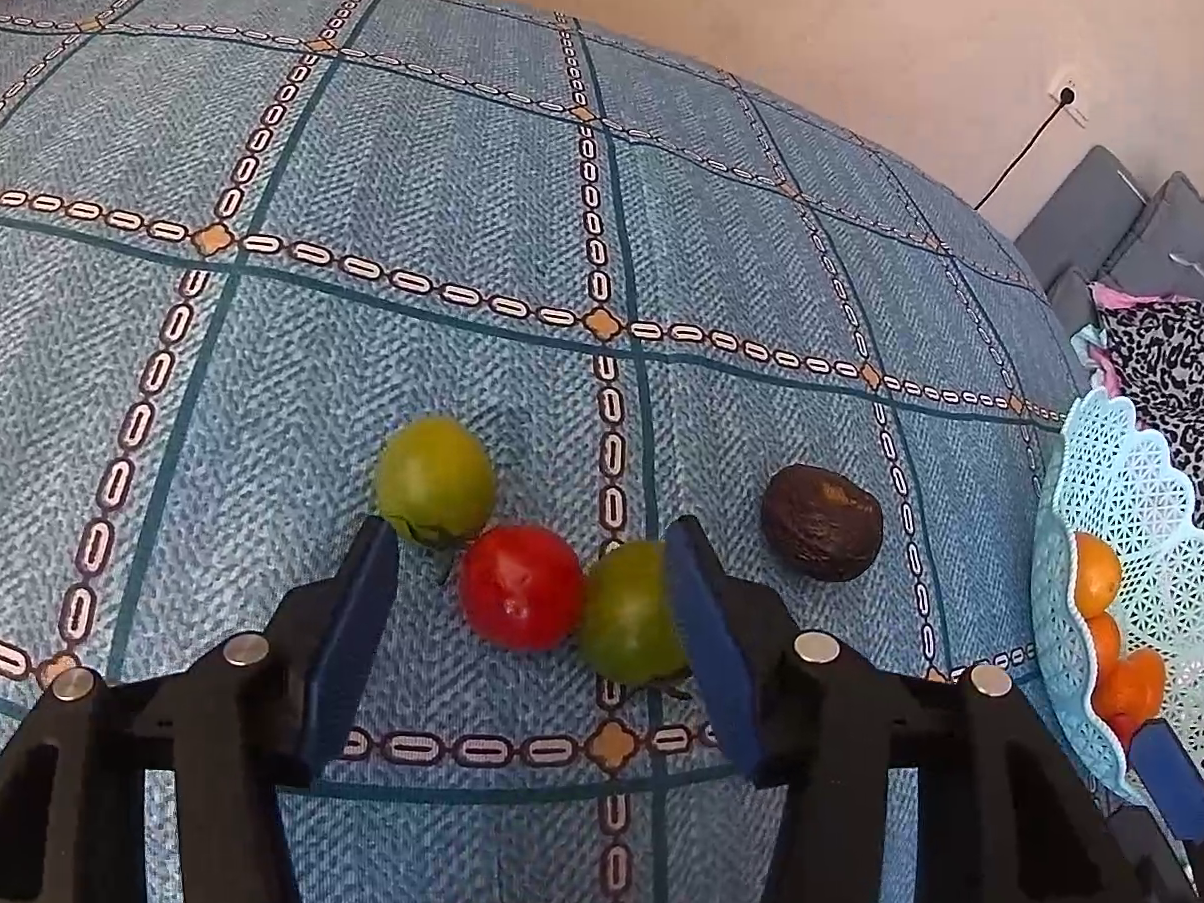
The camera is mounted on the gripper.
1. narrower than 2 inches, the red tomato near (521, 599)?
Yes.
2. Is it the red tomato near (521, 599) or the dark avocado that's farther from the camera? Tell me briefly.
Probably the dark avocado.
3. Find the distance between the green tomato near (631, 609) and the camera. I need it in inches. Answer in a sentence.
The green tomato near (631, 609) sits about 4.9 inches away.
